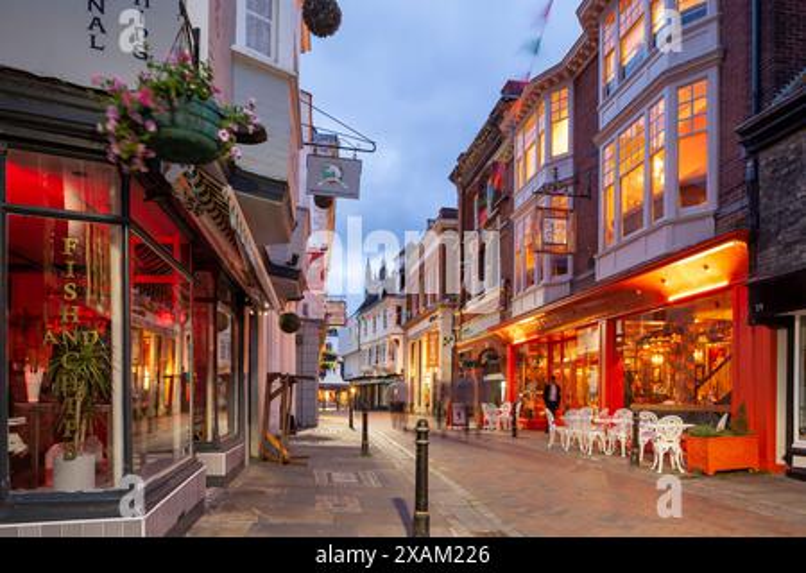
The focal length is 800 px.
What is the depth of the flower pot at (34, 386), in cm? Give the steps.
Opposite edges: (30, 366), (28, 402)
True size ~ 26.1 cm
Size in the image = sqrt((30 - 28)**2 + (402 - 366)**2) = 36 px
Depth = focal length * true size / size in the image = 800 * 26.1 / 36 = 580.0 cm
